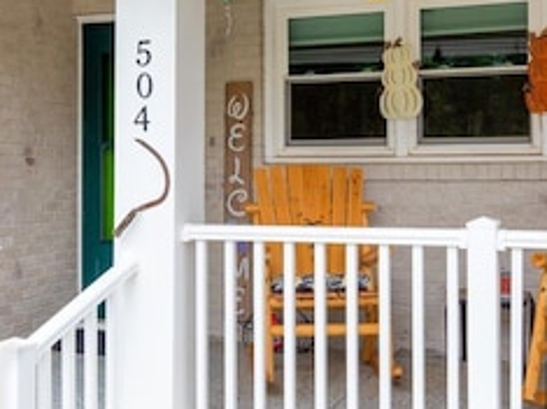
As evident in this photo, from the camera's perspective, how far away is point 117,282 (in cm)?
328

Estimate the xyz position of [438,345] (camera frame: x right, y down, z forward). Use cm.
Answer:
(94, 80, 508)

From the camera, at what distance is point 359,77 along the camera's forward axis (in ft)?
17.1

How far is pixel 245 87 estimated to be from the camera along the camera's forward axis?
17.8 ft

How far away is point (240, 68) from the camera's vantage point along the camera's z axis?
5.42m

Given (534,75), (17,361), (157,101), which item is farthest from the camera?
(534,75)

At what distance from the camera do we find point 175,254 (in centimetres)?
333

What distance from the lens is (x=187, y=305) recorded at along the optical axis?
11.8 ft

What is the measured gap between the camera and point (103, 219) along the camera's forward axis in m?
5.84

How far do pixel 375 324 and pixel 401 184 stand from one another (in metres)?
1.04

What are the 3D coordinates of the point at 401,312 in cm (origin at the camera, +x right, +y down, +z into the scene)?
(75, 63, 520)

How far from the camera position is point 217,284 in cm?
545

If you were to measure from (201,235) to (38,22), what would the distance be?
2727 mm

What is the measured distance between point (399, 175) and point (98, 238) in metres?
2.01

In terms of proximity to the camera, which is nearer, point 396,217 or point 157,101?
point 157,101

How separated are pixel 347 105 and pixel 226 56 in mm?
817

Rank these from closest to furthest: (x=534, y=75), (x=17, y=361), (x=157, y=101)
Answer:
(x=17, y=361), (x=157, y=101), (x=534, y=75)

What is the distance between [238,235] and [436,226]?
6.55ft

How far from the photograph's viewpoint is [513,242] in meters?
3.00

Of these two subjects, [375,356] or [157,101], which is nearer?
[157,101]

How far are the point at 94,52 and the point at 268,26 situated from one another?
1.24 metres

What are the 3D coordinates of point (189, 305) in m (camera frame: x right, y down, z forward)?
(-0.37, 0.45, 3.94)

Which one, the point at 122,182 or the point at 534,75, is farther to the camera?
the point at 534,75
